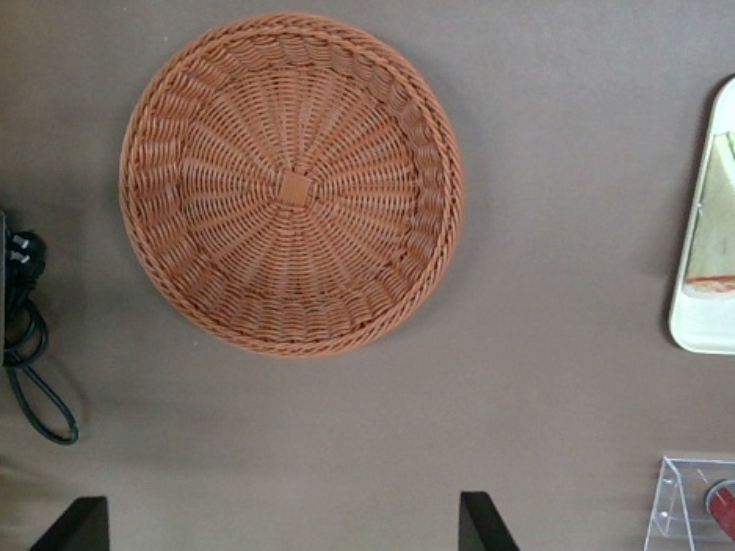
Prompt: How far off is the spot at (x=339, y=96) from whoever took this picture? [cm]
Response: 53.0 cm.

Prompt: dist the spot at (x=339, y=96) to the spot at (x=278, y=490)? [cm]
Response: 41.4 cm.

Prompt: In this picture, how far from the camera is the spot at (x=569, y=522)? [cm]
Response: 65.4 cm.

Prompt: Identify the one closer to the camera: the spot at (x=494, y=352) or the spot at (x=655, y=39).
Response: The spot at (x=655, y=39).

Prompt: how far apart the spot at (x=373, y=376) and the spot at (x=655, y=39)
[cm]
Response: 40.4 cm.

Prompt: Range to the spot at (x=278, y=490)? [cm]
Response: 65.6 cm.

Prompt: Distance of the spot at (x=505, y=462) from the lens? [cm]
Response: 63.7 cm.

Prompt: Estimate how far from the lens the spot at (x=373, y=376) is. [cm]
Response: 61.5 cm.

